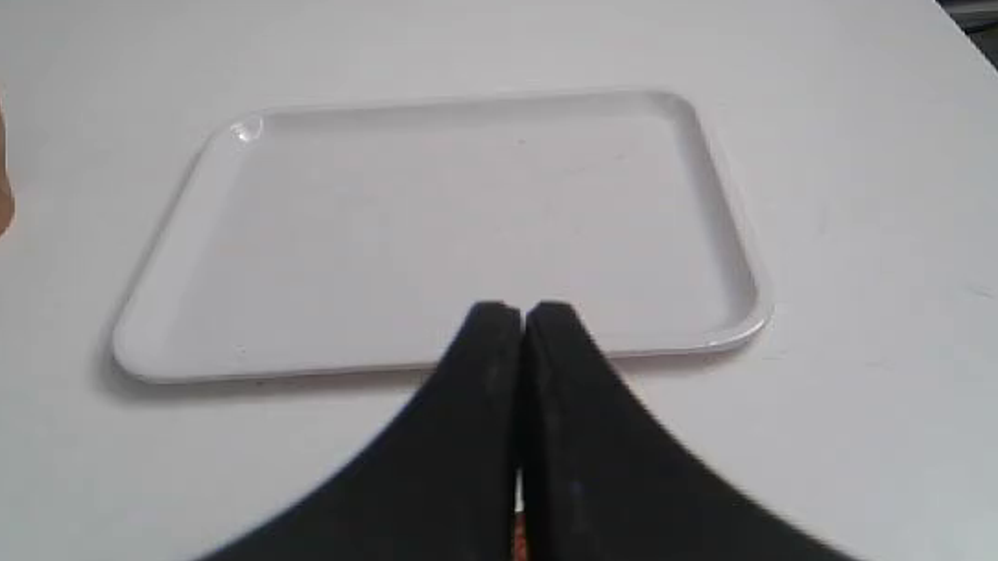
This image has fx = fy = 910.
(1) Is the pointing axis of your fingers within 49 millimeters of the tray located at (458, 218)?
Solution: No
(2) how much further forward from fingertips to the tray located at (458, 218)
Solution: Counting only the direction the gripper points, the tray located at (458, 218) is ahead of the jaw tips by 297 millimeters.
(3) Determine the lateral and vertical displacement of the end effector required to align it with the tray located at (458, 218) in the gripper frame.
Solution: Aligning the claw with the tray located at (458, 218) in the gripper's frame takes 22 millimeters left and 104 millimeters down.
